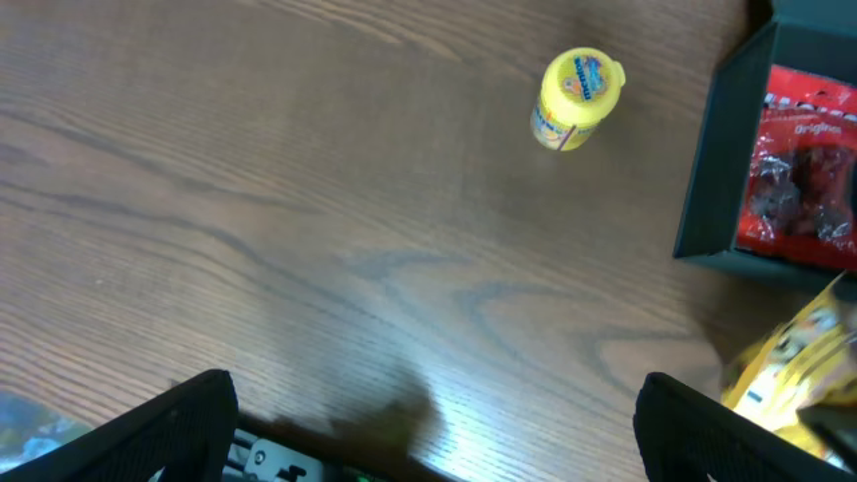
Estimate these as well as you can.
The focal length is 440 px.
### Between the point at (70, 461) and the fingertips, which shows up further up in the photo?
The fingertips are further up in the photo.

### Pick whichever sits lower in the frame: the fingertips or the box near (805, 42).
In the frame, the fingertips appear lower than the box near (805, 42).

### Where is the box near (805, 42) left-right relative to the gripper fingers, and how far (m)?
0.282 metres to the right or so.

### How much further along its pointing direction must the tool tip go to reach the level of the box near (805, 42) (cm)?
The box near (805, 42): 28.9 centimetres.

